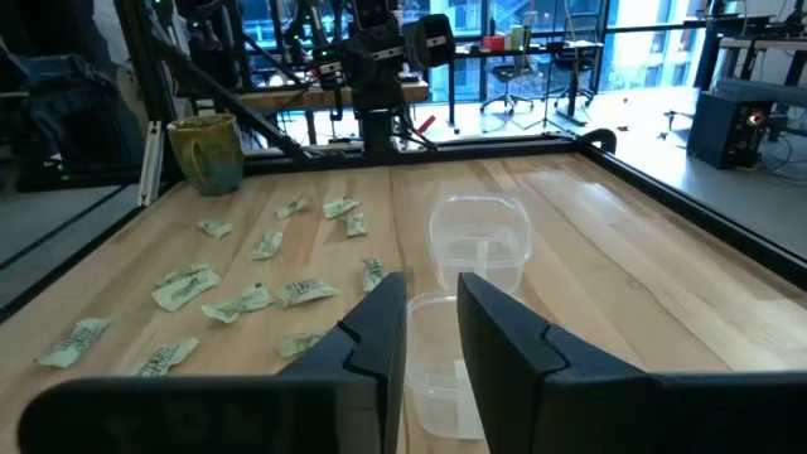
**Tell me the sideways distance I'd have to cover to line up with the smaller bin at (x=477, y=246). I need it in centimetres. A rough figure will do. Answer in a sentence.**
The sideways correction needed to align the end effector with the smaller bin at (x=477, y=246) is 7 cm to the right.

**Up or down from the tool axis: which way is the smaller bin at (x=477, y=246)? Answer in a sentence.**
For pointing at the smaller bin at (x=477, y=246), the required vertical shift in the gripper's frame is down.

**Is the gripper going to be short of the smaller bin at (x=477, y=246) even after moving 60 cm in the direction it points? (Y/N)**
N

